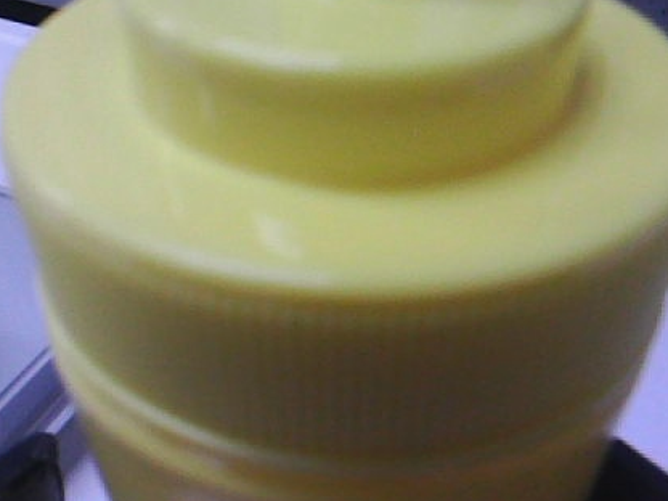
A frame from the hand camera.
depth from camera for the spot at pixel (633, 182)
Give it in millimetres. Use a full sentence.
The z-distance from the camera to the spot at pixel (633, 182) is 81 millimetres.
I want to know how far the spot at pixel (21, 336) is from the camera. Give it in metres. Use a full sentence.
The spot at pixel (21, 336) has a depth from the camera of 0.22 metres.
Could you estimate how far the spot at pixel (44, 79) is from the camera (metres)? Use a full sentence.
The spot at pixel (44, 79) is at a depth of 0.09 metres.
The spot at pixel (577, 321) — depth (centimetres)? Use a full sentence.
The camera is separated from the spot at pixel (577, 321) by 8 centimetres.
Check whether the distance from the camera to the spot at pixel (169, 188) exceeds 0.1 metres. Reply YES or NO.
NO.
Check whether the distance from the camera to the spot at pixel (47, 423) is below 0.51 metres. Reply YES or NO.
YES.
